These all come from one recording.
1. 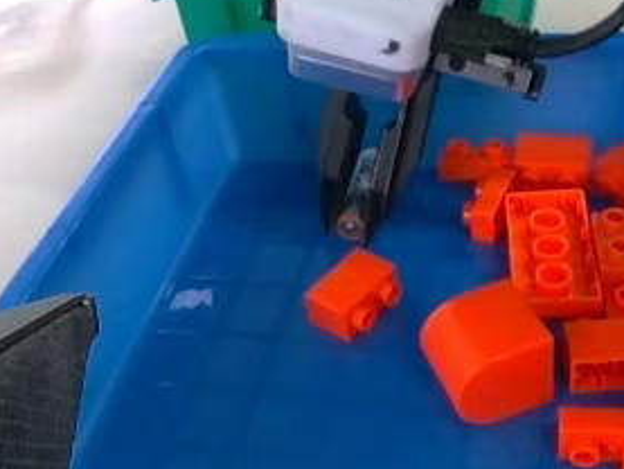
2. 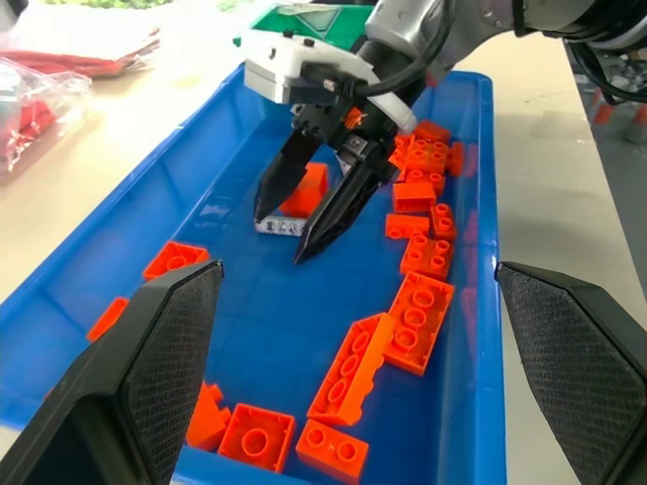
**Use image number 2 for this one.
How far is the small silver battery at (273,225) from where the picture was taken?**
285 mm

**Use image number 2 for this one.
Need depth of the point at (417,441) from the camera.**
187 mm

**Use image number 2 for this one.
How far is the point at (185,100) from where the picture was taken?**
463 mm

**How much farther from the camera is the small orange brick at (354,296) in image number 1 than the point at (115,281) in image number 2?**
64 mm

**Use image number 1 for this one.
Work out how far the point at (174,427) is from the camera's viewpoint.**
292 mm

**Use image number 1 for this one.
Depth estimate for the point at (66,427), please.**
89 mm

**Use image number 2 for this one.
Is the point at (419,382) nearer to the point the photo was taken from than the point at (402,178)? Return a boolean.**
true

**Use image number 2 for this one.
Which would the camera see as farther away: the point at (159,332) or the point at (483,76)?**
the point at (483,76)

